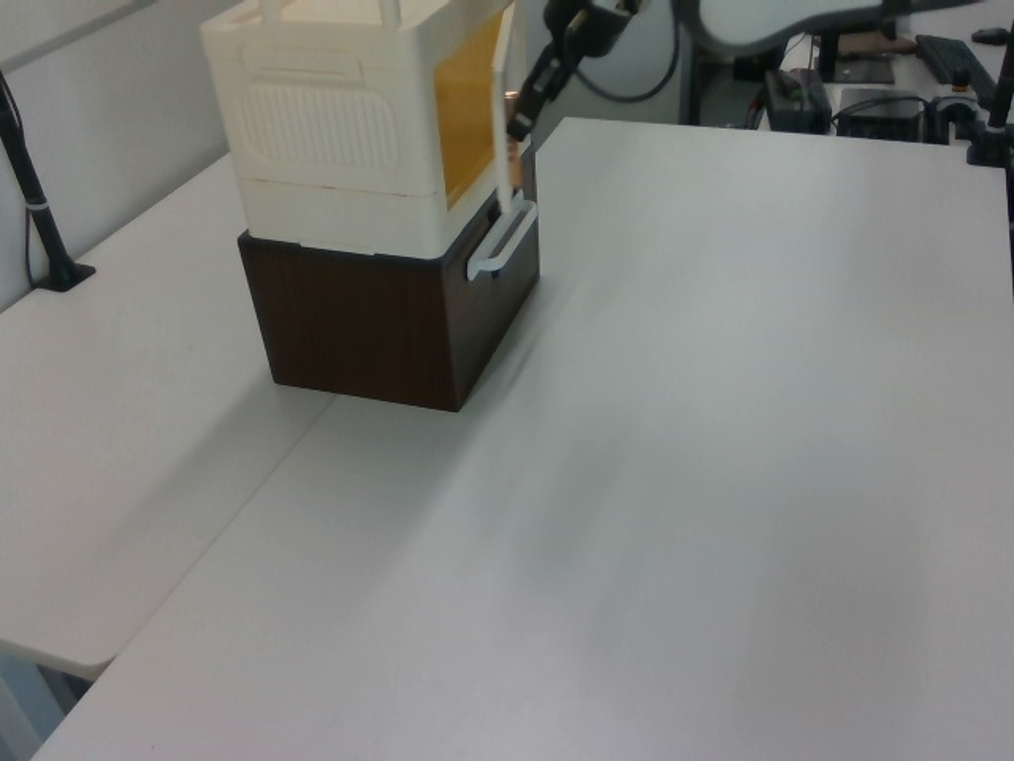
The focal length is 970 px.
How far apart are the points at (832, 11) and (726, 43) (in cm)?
8.1
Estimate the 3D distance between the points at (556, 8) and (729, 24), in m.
0.200
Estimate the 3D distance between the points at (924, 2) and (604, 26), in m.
0.274
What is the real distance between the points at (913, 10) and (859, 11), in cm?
4.0
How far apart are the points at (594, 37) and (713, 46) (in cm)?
14.7
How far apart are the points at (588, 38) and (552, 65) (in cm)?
4.5
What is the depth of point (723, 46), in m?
0.773
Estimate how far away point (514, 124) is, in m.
0.995
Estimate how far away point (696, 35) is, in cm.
78.2
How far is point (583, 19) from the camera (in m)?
0.879
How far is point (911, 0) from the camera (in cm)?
73.2
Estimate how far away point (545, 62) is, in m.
0.915
